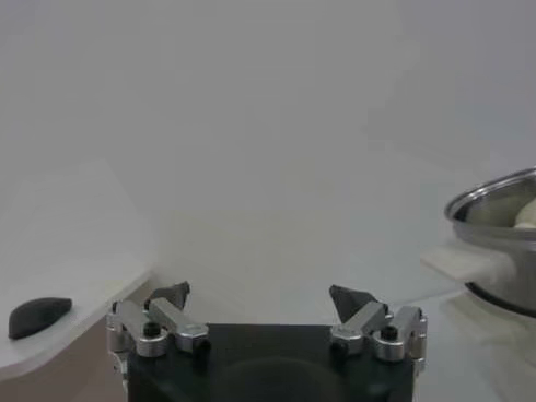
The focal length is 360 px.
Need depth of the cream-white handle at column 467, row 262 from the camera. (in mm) 314 millimetres
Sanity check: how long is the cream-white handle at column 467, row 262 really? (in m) 0.08 metres
